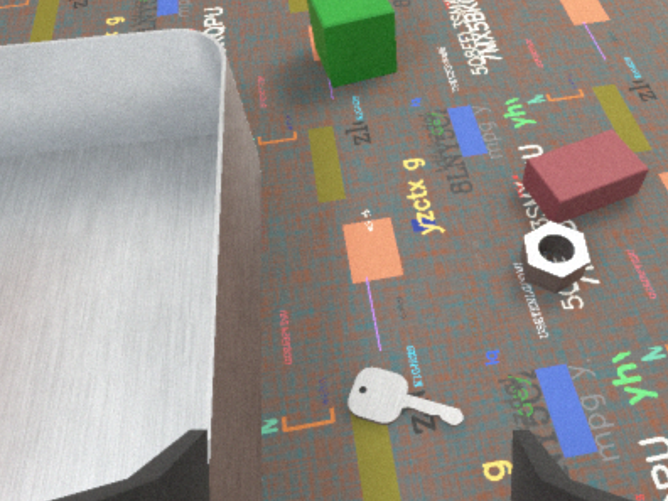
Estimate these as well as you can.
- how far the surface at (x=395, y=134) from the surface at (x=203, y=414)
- Going straight from the surface at (x=395, y=134) to the surface at (x=203, y=414) covers 0.217 meters.
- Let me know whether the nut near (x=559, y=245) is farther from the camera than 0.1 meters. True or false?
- true
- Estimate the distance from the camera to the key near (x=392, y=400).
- The key near (x=392, y=400) appears at a camera distance of 0.282 meters.
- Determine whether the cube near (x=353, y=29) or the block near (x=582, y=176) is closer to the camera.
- Of the cube near (x=353, y=29) and the block near (x=582, y=176), nearest the camera position is the block.
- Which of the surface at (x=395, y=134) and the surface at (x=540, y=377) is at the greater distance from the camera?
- Checking the surface at (x=395, y=134) against the surface at (x=540, y=377), the farther from the camera turns out to be the surface at (x=395, y=134).
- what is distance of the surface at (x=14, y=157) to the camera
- In this image, the depth of the surface at (x=14, y=157) is roughly 0.418 meters.
